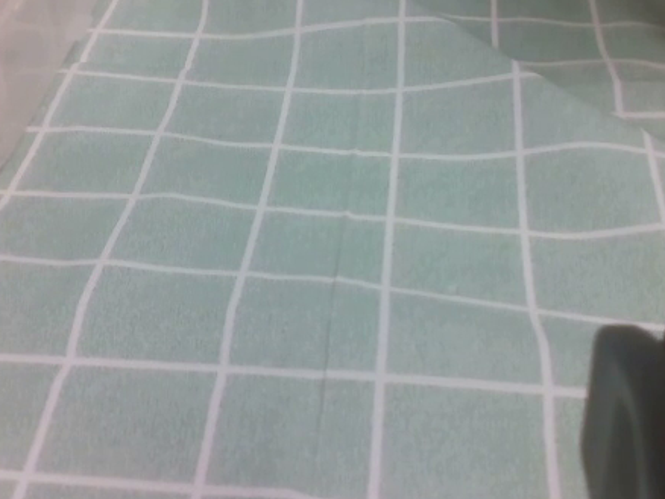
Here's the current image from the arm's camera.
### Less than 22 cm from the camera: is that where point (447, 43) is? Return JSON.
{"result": false}

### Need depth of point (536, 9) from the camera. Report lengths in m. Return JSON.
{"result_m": 0.442}

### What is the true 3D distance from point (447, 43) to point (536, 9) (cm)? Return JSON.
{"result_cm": 6.5}

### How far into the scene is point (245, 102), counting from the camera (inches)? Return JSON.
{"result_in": 15.1}

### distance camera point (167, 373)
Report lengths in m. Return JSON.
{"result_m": 0.277}

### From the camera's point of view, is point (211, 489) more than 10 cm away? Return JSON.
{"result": true}

